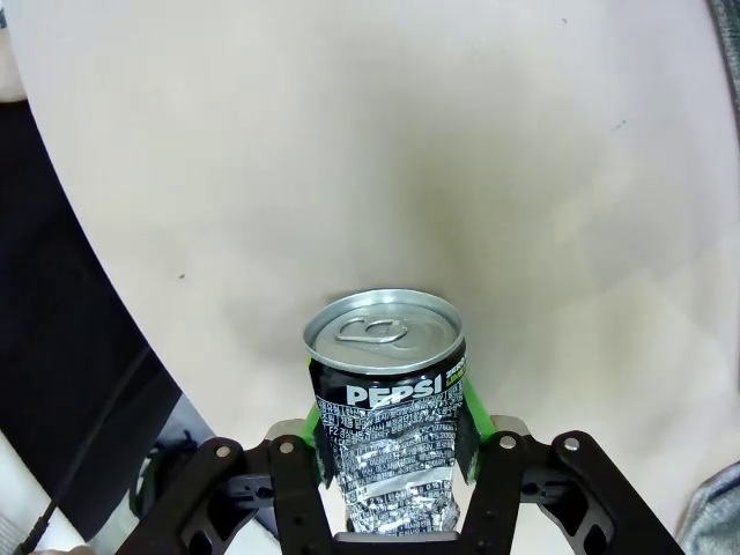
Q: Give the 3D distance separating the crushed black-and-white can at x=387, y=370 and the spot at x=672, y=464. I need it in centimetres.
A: About 19.3 cm, straight-line.
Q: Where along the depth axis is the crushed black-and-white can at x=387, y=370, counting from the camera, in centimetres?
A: About 11.2 cm from the camera.
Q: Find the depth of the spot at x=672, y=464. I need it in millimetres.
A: It's about 178 mm away.
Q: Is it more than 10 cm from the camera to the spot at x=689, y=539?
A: Yep
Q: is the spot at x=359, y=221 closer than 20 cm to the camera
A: Yep
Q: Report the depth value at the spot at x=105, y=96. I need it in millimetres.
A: Depth: 132 mm.
